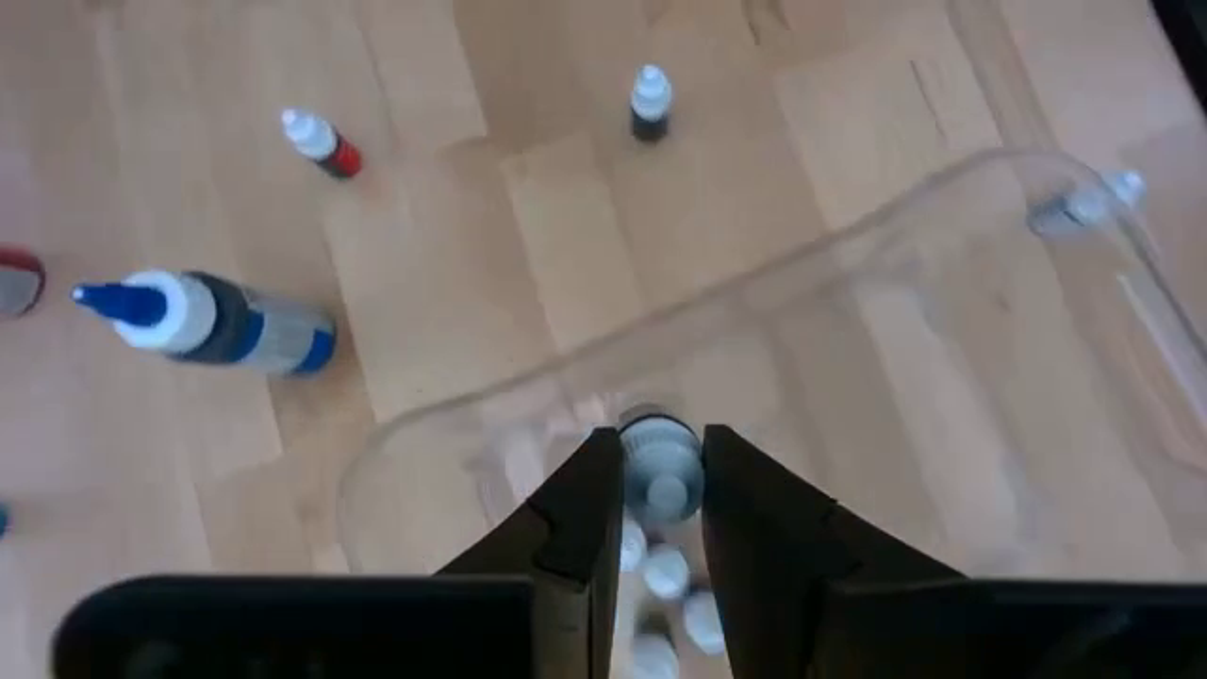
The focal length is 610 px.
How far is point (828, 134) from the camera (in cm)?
33.3
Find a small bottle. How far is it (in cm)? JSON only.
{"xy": [191, 317], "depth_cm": 22.0}
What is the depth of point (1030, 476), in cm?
29.4
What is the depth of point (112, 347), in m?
0.338
